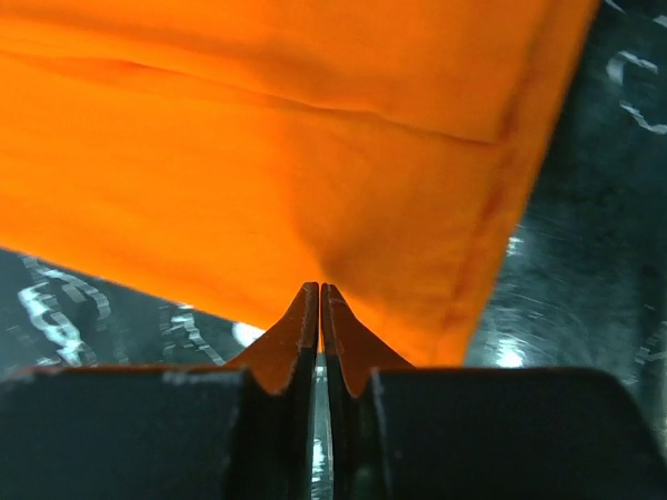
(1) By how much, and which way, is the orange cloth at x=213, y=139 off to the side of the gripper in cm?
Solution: left: 3.3 cm
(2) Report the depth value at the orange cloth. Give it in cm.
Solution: about 13.9 cm
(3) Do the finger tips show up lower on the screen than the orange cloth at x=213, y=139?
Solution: yes
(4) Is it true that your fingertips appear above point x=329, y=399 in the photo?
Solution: yes
